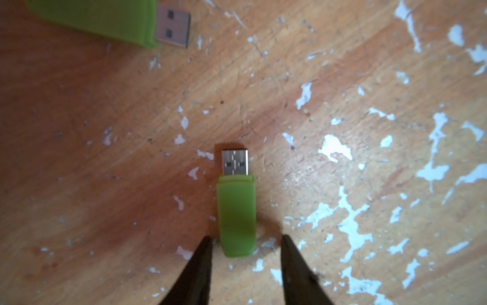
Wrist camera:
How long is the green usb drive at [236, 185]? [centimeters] Looks like 5.2 cm.
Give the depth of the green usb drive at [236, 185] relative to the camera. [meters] 0.078 m from the camera.
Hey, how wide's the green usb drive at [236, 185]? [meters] The green usb drive at [236, 185]: about 0.018 m.
